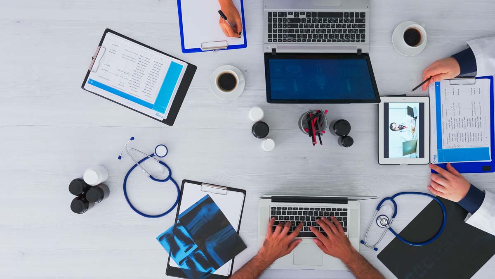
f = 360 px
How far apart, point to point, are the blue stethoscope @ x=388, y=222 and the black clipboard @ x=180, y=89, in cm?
87
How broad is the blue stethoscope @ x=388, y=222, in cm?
17
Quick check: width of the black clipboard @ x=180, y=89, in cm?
23
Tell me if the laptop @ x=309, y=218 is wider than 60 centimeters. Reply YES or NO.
NO
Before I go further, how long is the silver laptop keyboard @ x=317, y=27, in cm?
32
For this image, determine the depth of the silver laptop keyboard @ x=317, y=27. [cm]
122
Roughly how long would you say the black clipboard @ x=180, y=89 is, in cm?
35
